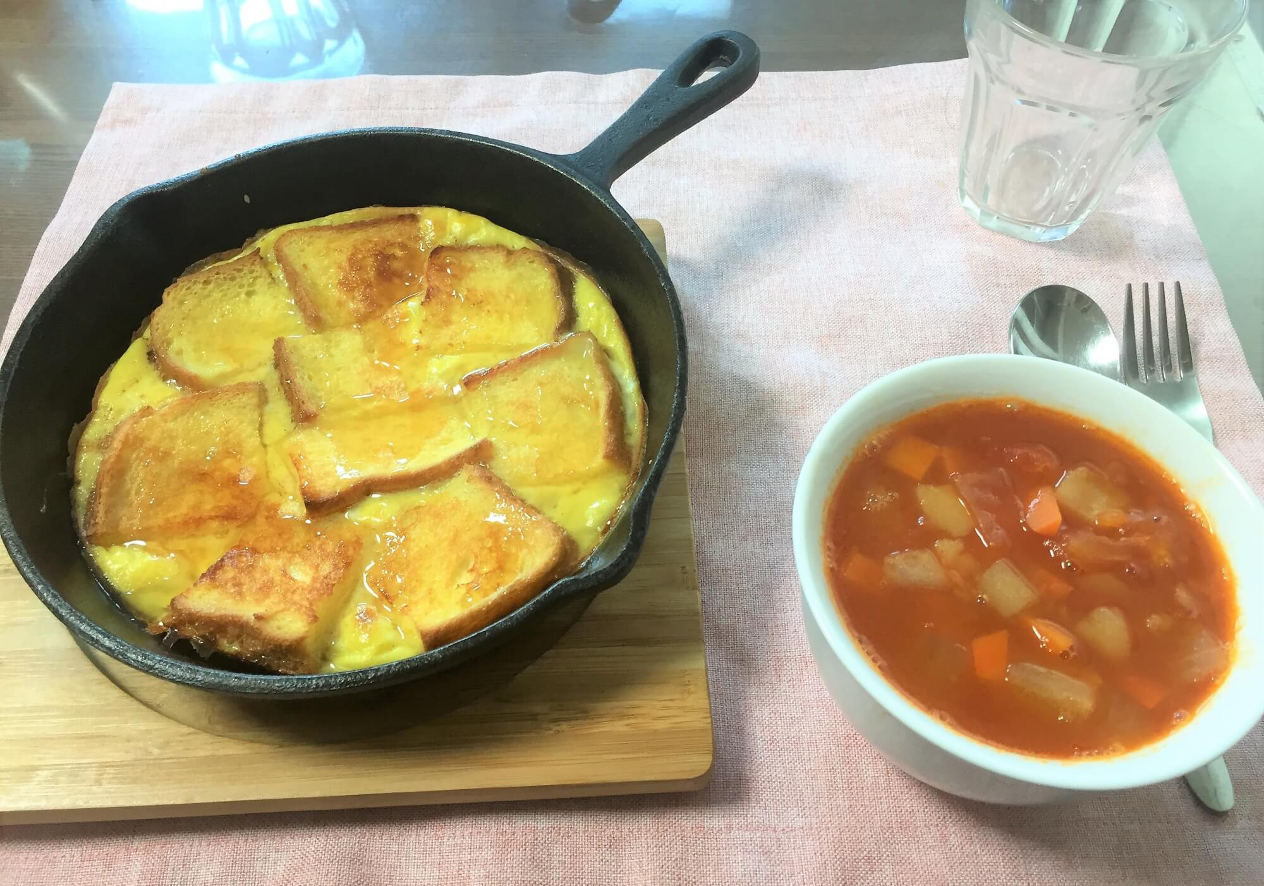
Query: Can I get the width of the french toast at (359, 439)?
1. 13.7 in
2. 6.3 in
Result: 2
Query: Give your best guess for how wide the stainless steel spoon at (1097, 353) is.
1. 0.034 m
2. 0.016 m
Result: 1
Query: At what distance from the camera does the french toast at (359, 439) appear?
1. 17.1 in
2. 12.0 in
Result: 2
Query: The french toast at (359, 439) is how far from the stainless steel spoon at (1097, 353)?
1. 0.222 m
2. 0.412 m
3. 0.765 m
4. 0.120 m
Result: 1
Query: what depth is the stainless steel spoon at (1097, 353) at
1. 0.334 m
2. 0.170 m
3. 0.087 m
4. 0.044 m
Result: 1
